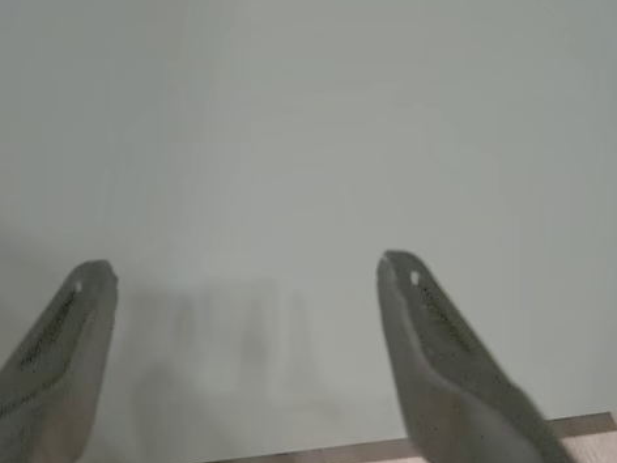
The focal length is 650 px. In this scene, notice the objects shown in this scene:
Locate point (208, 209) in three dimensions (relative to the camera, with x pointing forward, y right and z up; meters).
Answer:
(0.241, -0.039, 0.008)

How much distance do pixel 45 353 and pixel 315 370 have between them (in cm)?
26.7

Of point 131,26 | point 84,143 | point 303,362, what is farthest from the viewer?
point 303,362

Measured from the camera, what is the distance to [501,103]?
223 millimetres

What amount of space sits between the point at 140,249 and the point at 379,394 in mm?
178

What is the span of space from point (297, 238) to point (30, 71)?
0.396 ft

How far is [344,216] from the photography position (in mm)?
254

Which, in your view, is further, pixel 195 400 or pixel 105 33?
pixel 195 400

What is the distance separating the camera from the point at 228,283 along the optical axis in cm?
27.5

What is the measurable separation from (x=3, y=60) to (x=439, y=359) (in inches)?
6.25

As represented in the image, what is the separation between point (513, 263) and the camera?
0.293m

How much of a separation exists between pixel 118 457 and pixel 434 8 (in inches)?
12.67

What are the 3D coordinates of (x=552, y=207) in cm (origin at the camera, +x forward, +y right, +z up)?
(26.9, 9.8, 1.0)

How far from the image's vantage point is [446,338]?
0.298 feet

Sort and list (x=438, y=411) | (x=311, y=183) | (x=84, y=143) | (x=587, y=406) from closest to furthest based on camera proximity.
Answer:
(x=438, y=411)
(x=84, y=143)
(x=311, y=183)
(x=587, y=406)

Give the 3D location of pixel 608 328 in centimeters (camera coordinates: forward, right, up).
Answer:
(34.8, 15.4, -5.0)

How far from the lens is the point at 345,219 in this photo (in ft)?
0.838

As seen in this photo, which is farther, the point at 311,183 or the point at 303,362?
the point at 303,362

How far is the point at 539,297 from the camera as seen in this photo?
317 millimetres

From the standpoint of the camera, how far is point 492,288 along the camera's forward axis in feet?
0.999

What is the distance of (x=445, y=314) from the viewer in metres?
0.095

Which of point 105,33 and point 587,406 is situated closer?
point 105,33

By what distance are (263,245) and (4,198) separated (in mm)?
101
